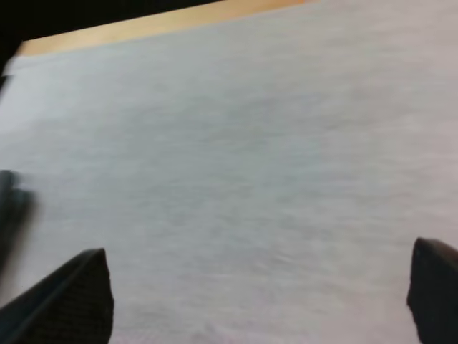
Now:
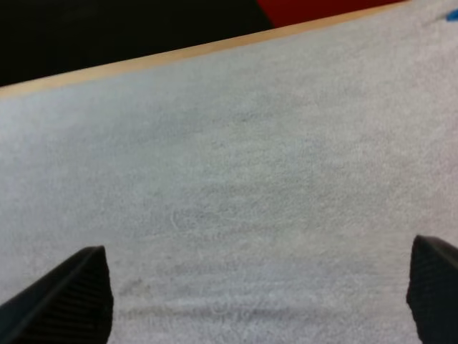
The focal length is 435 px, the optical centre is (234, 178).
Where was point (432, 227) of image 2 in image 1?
out of view
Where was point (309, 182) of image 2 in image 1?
[407, 237]
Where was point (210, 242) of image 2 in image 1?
[292, 298]
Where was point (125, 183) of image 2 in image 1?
[197, 195]
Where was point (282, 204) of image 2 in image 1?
[374, 263]
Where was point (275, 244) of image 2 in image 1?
[365, 317]
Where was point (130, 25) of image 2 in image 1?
out of view
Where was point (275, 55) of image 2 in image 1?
[369, 19]
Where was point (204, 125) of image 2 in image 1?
[281, 124]
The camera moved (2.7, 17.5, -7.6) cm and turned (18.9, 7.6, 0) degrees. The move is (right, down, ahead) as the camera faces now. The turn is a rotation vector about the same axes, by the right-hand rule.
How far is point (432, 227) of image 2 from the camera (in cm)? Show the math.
Match in image 1: out of view, so can't triangulate
Depth ≈ 36.5 cm
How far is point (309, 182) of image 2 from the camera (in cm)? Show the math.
Match in image 1: (407, 237)
Lens distortion: small
Corrected for the turn = (407, 237) rotated by (-18.9, -7.6, 0) degrees = (357, 390)
Shift in y = 390 − 182 = 208 px
Pixels from centre = 390 − 178 = 212 px
Depth = (focal length × move down − pixels from centre × move ahead) ÷ shift = (435 × 17.5 − 212 × (-7.6)) ÷ 208 = (7612.5 − (-1611.2)) ÷ 208 = 9223.7 ÷ 208 = 44.3 cm
